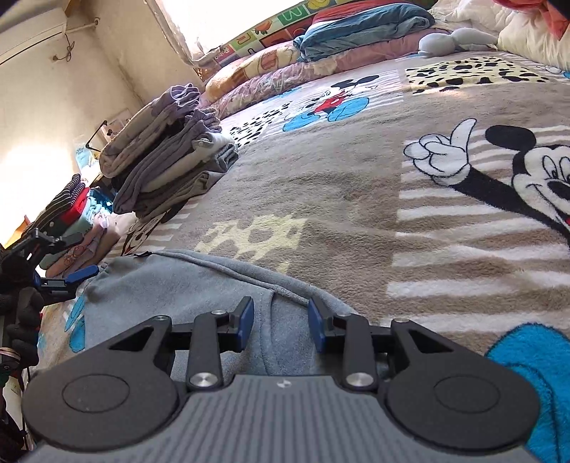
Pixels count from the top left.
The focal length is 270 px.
The point at (178, 268) and the point at (222, 104): which of them is farther from the lens? Answer in a sentence.
The point at (222, 104) sits farther back.
The point at (493, 219) and the point at (353, 56): which of them is farther from the lens? Answer in a sentence.
The point at (353, 56) sits farther back.
The point at (148, 91) and the point at (390, 67): which of them is farther from the lens? Answer in a sentence.
The point at (148, 91) sits farther back.
Does the point at (225, 89) lie beyond 19 inches of the camera? True or false?
true
